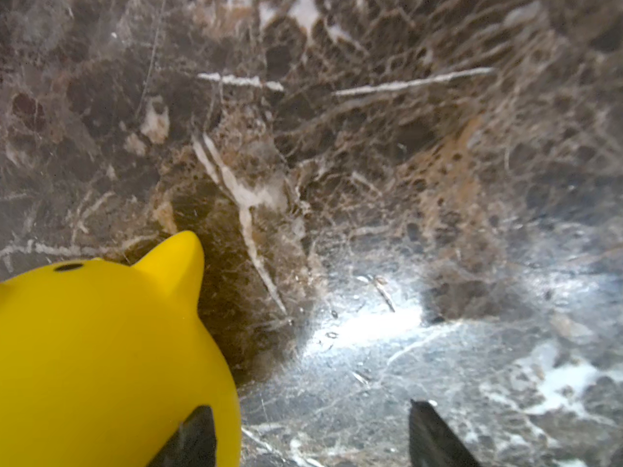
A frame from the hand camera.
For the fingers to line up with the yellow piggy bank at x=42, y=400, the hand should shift 6.4 centimetres to the left.
